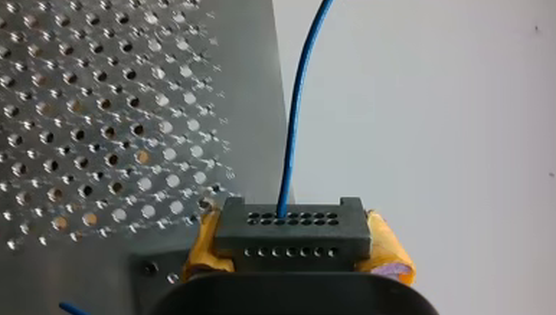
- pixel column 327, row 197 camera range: 367mm
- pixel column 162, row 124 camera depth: 324mm
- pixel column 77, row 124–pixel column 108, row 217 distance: 70mm
